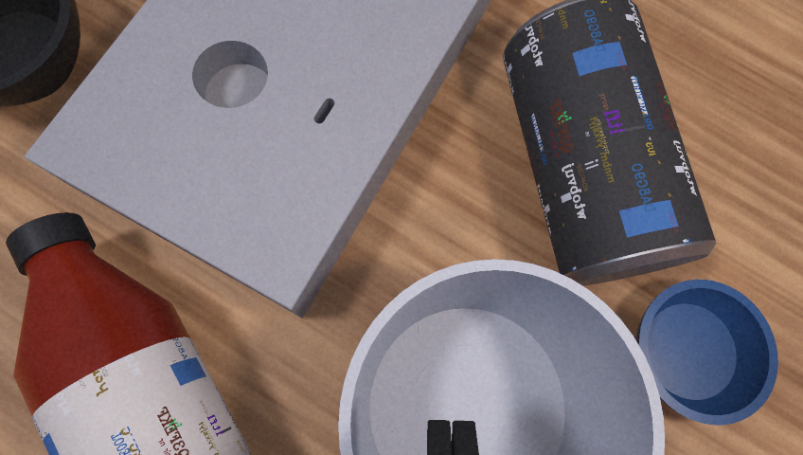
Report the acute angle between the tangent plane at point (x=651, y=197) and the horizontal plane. 6°
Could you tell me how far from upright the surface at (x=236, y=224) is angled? 90°
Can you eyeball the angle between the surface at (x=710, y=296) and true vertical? 20°
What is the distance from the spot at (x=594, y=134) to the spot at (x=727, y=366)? 13.7 cm
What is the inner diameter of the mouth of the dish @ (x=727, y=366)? 5.7 cm
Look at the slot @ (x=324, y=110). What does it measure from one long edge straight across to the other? 0.5 cm
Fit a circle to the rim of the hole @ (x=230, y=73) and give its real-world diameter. 3.4 cm
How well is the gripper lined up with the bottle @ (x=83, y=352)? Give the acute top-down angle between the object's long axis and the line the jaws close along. 57°
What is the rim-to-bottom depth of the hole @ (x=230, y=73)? 2.1 cm
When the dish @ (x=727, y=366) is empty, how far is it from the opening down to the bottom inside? 1.5 cm
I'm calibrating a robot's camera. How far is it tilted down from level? 76°
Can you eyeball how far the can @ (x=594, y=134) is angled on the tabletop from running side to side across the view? 79°
